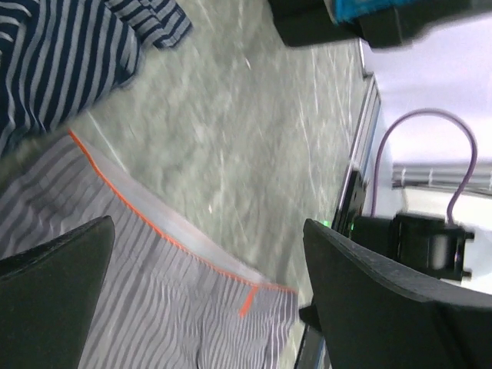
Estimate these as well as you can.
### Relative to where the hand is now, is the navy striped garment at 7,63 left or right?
left

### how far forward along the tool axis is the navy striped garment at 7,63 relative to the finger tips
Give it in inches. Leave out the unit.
1.5

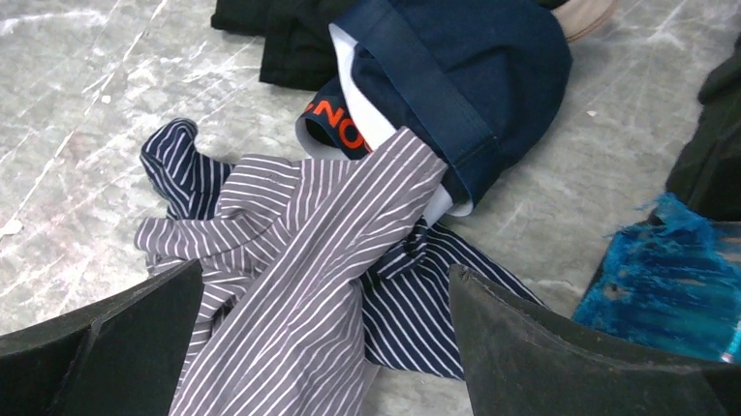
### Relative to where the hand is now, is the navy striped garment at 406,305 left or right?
right

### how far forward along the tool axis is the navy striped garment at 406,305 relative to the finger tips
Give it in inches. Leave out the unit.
1.7

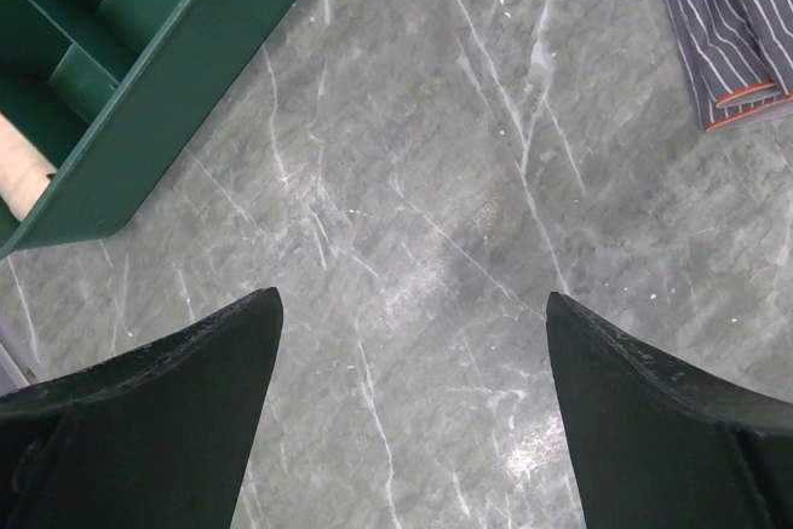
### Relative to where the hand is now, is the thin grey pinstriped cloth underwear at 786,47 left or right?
right

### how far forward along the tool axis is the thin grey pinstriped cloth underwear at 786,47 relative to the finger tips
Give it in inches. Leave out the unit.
5.6

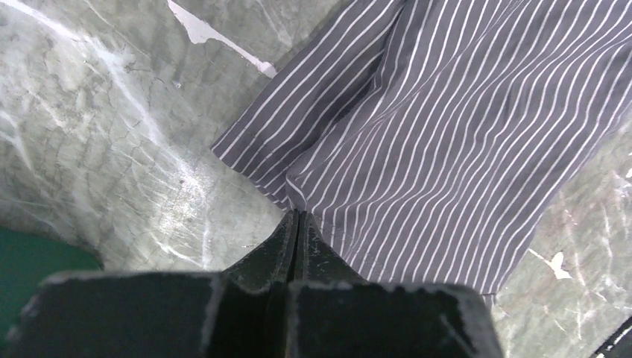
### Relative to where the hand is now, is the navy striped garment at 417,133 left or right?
right

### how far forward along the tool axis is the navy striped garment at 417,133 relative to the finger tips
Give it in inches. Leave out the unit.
1.9

